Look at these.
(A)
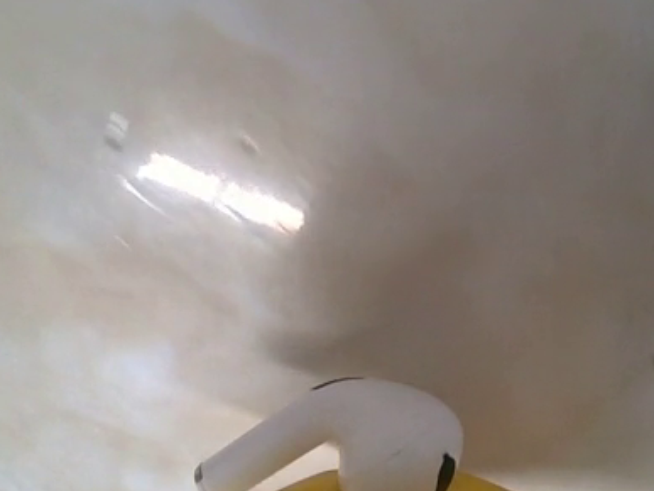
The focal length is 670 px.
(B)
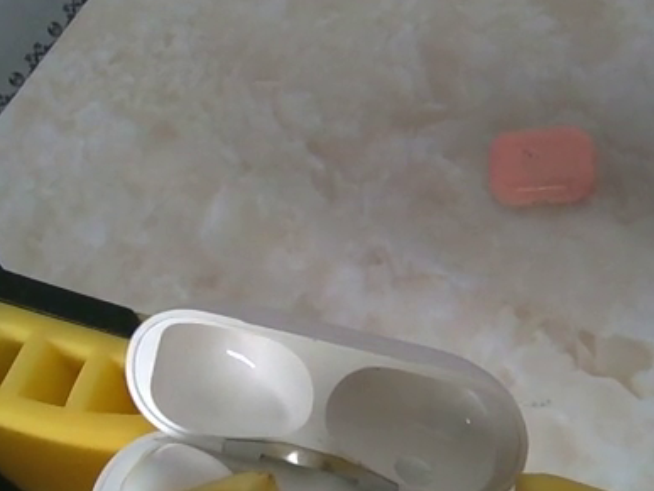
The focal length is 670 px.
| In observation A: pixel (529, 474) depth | 94 mm. |
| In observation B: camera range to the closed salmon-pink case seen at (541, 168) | 364 mm. |
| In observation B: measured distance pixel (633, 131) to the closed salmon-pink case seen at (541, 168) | 62 mm. |
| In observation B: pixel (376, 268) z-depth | 403 mm. |
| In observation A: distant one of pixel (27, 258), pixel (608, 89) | Pixel (27, 258). |
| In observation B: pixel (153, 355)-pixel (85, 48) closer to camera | Pixel (153, 355). |
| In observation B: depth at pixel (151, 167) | 501 mm. |
